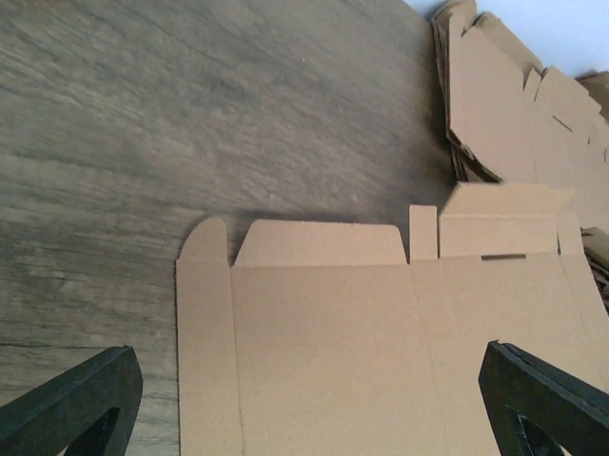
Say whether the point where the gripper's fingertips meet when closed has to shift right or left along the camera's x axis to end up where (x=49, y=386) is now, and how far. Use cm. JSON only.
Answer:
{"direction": "left", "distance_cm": 5.0}

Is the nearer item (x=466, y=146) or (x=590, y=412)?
(x=590, y=412)

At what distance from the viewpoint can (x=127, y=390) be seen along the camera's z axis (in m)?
0.09

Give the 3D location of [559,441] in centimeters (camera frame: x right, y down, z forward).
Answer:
(4.7, 3.9, 6.8)

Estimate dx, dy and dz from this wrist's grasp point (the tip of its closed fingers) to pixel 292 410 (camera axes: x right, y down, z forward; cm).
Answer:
(-0.9, 6.5, 11.0)

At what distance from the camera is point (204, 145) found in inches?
8.93

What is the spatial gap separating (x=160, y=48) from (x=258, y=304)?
0.17 m

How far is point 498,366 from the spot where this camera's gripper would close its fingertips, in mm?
45

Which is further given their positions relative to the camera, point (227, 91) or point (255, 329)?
point (227, 91)

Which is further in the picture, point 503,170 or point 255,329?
point 503,170

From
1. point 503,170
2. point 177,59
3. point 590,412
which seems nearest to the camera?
point 590,412

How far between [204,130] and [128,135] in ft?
0.15

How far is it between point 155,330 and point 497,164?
37.4cm

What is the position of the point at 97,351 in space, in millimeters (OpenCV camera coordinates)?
(-92, 52, 161)

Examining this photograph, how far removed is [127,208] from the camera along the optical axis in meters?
0.19

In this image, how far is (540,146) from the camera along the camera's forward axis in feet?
1.61

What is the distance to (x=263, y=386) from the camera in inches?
7.88

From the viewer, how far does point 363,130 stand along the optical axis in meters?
0.33

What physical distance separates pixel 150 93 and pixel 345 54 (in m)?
0.20

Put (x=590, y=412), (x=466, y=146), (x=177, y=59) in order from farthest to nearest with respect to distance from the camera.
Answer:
(x=466, y=146), (x=177, y=59), (x=590, y=412)

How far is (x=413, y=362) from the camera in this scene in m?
0.25

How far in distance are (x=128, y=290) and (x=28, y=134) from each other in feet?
0.28

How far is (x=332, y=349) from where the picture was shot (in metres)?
0.23

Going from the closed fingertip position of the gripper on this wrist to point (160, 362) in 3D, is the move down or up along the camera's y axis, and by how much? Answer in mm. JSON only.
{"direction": "down", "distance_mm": 27}

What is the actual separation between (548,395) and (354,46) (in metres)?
0.37

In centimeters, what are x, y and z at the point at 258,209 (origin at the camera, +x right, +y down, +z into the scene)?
(-3.2, -1.4, 23.6)

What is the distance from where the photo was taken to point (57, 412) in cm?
6.6
